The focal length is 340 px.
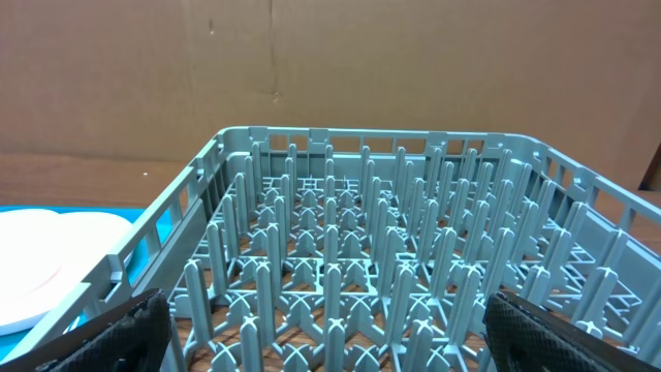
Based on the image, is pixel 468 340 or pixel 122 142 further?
pixel 122 142

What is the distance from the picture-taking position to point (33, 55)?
1.917ft

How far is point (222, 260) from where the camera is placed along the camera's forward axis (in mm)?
305

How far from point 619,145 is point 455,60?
330 millimetres

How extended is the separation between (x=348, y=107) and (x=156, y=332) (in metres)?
0.531

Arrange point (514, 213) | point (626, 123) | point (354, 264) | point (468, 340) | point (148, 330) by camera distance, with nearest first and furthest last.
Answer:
point (148, 330)
point (468, 340)
point (354, 264)
point (514, 213)
point (626, 123)

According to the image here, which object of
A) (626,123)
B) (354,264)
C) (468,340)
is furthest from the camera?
(626,123)

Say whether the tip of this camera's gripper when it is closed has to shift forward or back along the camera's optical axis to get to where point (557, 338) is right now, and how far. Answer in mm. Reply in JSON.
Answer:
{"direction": "back", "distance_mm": 28}

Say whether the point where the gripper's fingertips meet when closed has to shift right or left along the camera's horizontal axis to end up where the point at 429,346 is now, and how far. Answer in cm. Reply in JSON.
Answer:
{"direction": "right", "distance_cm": 7.5}

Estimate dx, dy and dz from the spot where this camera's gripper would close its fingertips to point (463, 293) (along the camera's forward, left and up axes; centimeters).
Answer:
(16.1, -10.4, -4.9)

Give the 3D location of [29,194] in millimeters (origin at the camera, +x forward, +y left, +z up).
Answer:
(526, 472, -16)

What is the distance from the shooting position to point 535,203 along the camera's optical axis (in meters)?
0.482

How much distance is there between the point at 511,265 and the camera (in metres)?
0.385

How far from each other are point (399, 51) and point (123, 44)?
46.4cm

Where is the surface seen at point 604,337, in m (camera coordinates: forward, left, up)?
(0.302, -0.252, -0.139)

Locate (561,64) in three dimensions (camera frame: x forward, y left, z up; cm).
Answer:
(52.9, -37.3, 19.1)

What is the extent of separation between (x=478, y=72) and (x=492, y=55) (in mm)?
32

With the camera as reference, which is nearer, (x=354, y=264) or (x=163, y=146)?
(x=354, y=264)

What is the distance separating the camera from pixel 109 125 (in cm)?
63.2

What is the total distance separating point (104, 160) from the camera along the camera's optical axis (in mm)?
655

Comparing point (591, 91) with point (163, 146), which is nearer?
point (591, 91)

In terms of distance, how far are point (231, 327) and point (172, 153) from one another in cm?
45.7

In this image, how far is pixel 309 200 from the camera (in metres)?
0.503

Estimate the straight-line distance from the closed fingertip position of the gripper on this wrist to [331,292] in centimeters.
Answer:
18.0

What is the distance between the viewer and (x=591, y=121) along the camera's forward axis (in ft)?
1.849

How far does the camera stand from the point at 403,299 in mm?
257

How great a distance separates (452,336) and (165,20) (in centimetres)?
60.2
